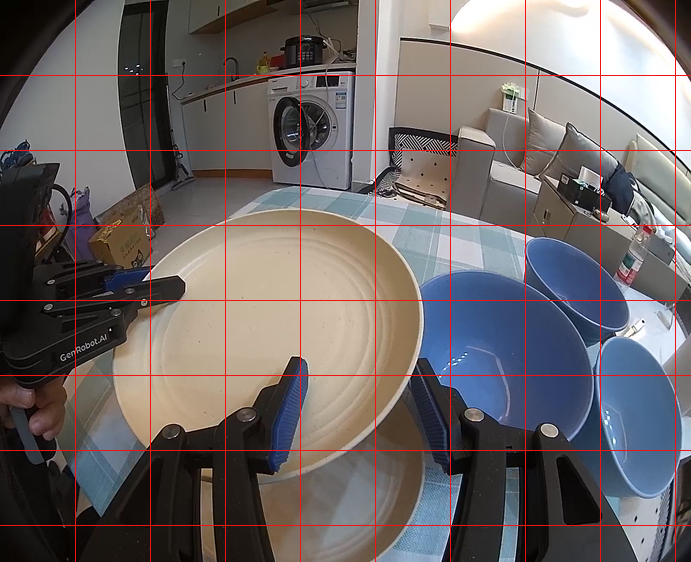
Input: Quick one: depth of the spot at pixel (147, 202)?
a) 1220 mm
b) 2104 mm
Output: a
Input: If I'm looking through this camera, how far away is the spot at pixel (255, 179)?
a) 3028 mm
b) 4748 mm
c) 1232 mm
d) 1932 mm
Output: d
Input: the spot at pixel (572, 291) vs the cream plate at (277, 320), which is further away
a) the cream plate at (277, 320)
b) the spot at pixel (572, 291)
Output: b
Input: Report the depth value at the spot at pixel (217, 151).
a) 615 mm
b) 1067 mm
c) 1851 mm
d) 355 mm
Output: c
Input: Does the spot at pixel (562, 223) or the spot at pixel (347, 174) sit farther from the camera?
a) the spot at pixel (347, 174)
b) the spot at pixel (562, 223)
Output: a
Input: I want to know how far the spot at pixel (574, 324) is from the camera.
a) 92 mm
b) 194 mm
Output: b
